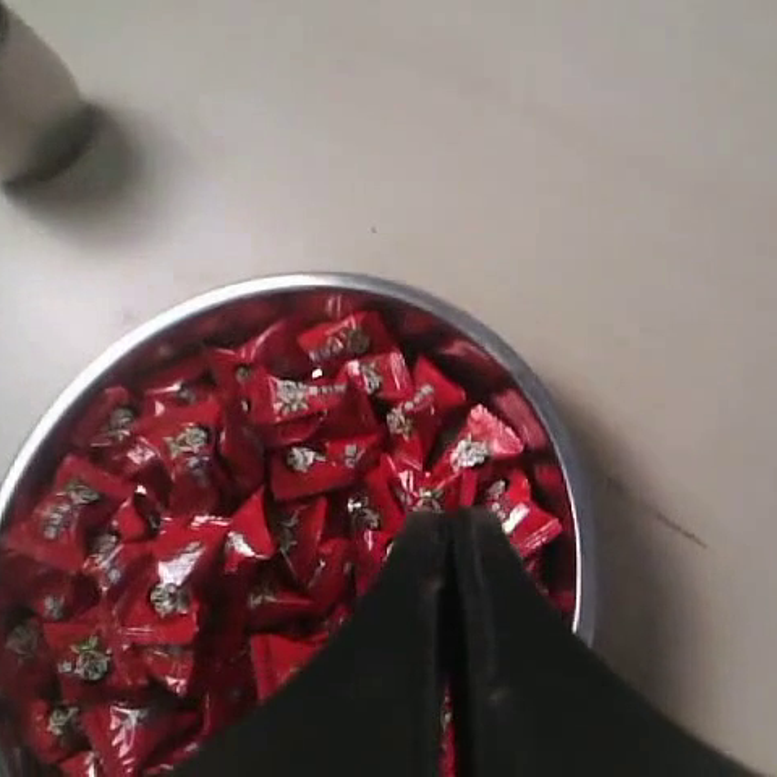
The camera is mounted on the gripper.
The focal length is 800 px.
> Which half of the photo would you search to find the candies located at (248, 518), right or left?
left
> Splitting the photo down the middle, which half would be wrong to throw away if the part of the bowl located at (39, 437) is needed, right or left?
left
> A hand reaching in from which edge of the photo is less likely to knock the bowl located at (39, 437), right or left?
right
> Which way should the gripper move sideways to bump into the candies located at (248, 518), left or right, from the camera's view?
left
